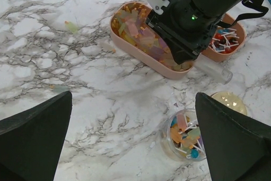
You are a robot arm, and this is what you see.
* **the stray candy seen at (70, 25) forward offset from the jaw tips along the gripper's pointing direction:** 281 millimetres
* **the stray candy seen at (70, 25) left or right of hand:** left
